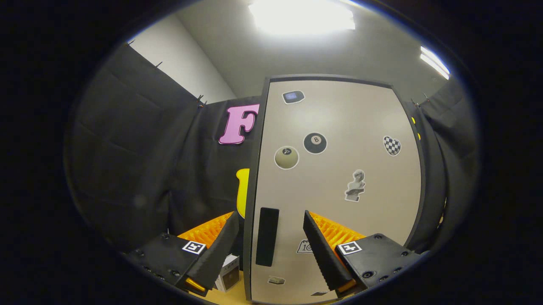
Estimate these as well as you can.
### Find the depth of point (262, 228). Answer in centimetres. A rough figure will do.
21

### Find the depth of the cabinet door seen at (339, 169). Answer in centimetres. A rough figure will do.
22

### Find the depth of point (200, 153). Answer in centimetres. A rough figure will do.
89

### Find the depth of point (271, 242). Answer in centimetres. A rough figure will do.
20

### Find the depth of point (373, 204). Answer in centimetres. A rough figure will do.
19

